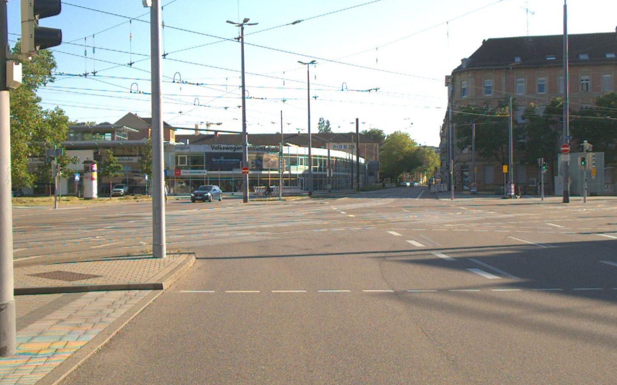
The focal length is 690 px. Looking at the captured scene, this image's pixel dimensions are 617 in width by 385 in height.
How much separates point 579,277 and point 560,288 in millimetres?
1585

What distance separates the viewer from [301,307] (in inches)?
350

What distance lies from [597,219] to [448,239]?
12901mm

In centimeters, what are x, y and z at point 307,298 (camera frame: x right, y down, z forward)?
(-1, 142, 971)

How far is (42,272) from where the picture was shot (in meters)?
11.2

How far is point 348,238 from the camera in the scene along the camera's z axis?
19880 mm

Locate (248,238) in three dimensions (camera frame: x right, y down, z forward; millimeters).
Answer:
(-1673, 1244, 19299)

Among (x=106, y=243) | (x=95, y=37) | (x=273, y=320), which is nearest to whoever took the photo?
(x=273, y=320)

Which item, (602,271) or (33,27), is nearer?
(33,27)

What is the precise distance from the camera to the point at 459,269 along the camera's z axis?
13645 millimetres

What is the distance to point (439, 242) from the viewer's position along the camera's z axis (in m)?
19.1

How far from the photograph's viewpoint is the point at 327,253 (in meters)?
16.0

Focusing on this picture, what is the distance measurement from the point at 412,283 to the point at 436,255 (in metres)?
4.64

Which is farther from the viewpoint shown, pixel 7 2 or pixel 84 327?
pixel 84 327

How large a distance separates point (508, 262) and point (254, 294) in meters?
6.87

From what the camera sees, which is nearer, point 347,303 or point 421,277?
point 347,303

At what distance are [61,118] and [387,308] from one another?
74.7 m

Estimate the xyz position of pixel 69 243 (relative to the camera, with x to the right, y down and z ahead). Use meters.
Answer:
(-6.49, 1.33, 18.49)

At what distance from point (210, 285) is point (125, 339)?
13.4 feet

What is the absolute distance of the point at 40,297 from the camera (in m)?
9.48

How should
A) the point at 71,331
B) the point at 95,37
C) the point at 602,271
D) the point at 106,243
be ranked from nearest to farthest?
the point at 71,331 < the point at 602,271 < the point at 106,243 < the point at 95,37

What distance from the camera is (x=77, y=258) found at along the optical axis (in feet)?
47.4

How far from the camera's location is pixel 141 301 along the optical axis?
8948mm
